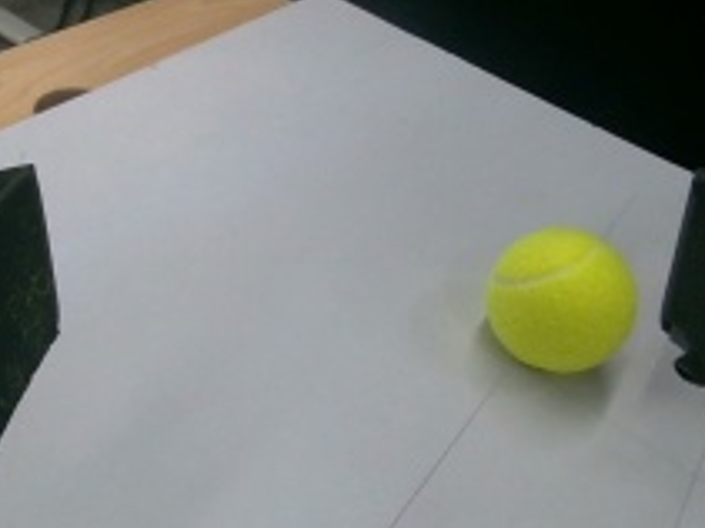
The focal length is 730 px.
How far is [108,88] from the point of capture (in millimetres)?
455

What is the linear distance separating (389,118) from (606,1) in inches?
26.94

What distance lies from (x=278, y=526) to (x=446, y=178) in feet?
0.84

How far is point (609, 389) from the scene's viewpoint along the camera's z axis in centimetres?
35.8

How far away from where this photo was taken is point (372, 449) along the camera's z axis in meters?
0.30

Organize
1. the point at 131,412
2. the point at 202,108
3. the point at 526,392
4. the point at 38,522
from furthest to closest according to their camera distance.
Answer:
the point at 202,108, the point at 526,392, the point at 131,412, the point at 38,522

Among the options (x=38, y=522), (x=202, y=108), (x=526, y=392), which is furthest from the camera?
(x=202, y=108)

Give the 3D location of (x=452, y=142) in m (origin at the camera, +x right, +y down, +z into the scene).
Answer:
(0.067, -0.082, 0.490)

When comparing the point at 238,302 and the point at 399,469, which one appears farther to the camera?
the point at 238,302

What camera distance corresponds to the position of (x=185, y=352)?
1.044 ft

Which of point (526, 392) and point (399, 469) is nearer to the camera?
point (399, 469)

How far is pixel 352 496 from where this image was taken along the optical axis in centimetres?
28.6

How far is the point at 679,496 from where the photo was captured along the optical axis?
0.32 metres

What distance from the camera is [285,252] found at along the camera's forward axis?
379 mm

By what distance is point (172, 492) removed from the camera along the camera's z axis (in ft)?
0.89

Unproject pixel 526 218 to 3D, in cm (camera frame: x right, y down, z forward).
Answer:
(10.4, -2.7, 44.4)

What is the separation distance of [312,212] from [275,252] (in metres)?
0.04

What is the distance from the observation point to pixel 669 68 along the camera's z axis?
0.99m

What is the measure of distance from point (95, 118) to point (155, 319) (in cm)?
16.4

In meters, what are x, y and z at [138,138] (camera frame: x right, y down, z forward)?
(-0.127, -0.074, 0.423)

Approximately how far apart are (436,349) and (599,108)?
0.85 m

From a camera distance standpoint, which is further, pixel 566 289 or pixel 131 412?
pixel 566 289

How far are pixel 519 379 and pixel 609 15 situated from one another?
2.758 feet
